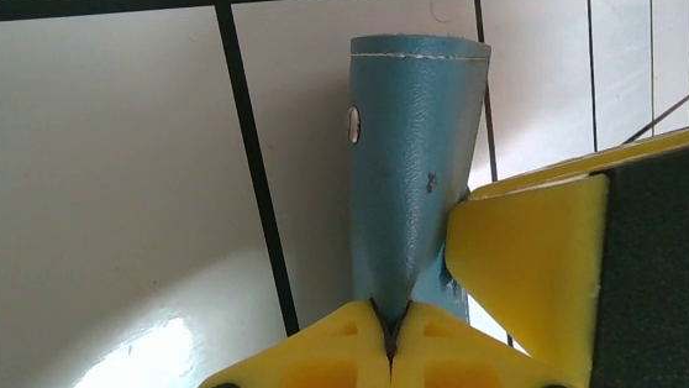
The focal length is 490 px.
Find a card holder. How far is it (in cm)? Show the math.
Location: (404, 174)
Edge pixels: (409, 300), (421, 34)
Size in pixels = √((421 − 409)² + (300 − 34)²) = 266 px
Actual size ≈ 4.5 cm
Distance = focal length × actual size / size in pixels = 490 × 4.5 / 266 = 8.3 cm
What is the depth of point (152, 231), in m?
0.099
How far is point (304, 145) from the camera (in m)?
0.125
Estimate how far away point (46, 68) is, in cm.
8.5
